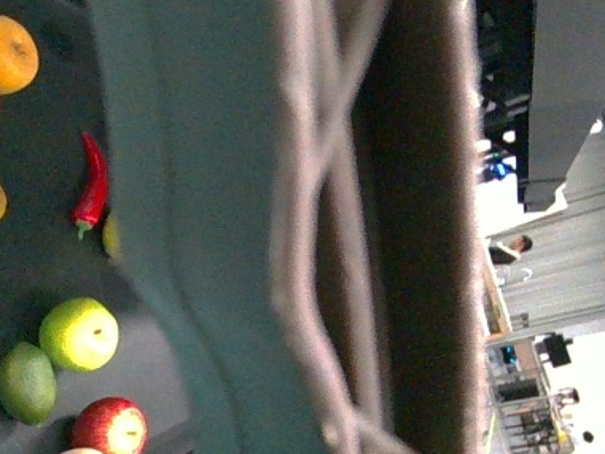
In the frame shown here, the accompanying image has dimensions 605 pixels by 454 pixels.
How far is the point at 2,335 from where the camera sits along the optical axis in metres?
0.589

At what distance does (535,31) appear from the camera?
540 millimetres

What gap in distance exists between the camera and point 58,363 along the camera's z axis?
0.623 metres

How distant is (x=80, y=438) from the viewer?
62.2 centimetres

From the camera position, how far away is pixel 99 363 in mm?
644

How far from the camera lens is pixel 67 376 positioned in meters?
0.657

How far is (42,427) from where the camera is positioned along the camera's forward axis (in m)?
0.603
